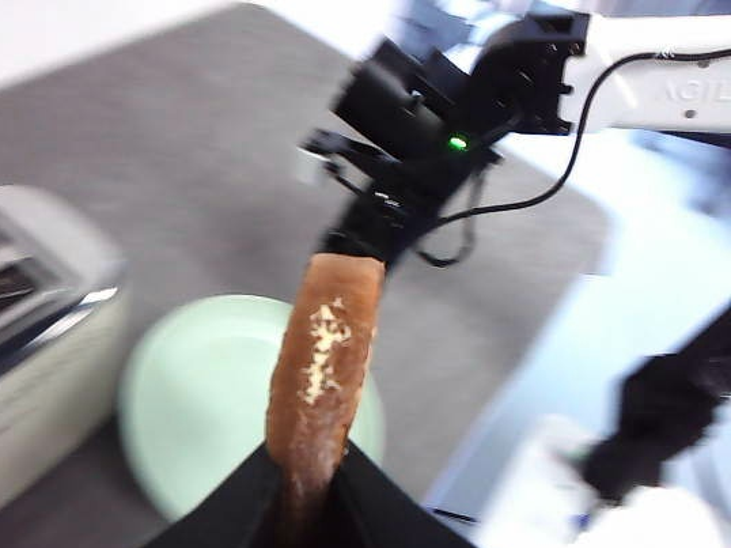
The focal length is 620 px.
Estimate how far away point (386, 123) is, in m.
0.439
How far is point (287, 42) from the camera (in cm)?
108.6
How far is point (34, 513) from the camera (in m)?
0.509
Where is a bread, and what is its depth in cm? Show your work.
Location: (318, 374)
Edge pixels: (282, 520), (348, 256)
Apparent span = √((348 - 282)² + (520 - 256)²) = 272 px
Physical span ≈ 5.0 cm
Distance from the camera = focal length · physical span / apparent span = 620 · 5.0 / 272 = 11.4 cm
